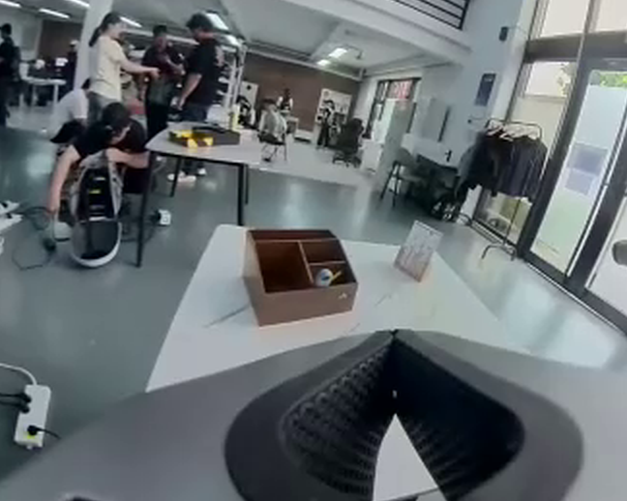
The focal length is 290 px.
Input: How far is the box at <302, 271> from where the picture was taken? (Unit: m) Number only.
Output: 0.60
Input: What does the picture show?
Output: It shows a gripper's view of a brown compartment organizer on a white table in a busy workshop-like room.
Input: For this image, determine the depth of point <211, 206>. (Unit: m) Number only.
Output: 2.73
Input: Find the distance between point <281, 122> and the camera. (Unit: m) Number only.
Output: 5.32
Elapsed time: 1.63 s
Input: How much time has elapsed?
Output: The elapsed time is 1.63 s.
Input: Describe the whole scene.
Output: A brown desk organizer with compartments sits on a white table, next to a small upright card or stand. Behind it is a large open indoor space with a grey floor, where several people stand or crouch around another table. Dark clothes hang on a rack near tall glass doors on the right.
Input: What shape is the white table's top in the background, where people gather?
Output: Flat with straight edges
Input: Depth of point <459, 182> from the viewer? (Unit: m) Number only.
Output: 3.40
